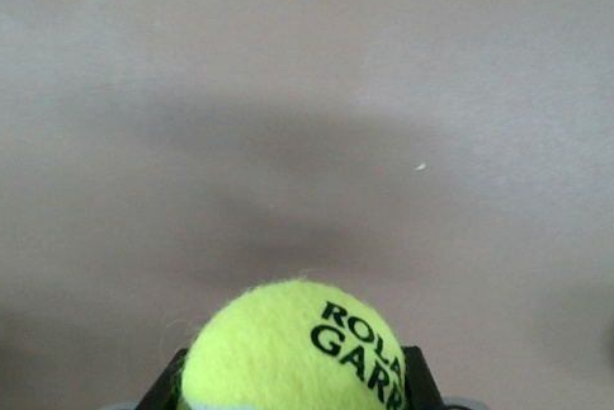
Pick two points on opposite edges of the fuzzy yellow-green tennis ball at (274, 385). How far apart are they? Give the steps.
Actual size ≈ 5.5 cm
Edge pixels: (180, 385), (404, 385)
Apparent size = 404 - 180 = 224 px
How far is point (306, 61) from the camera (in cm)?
33.1
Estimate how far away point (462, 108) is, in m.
0.318
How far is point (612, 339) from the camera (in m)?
0.317
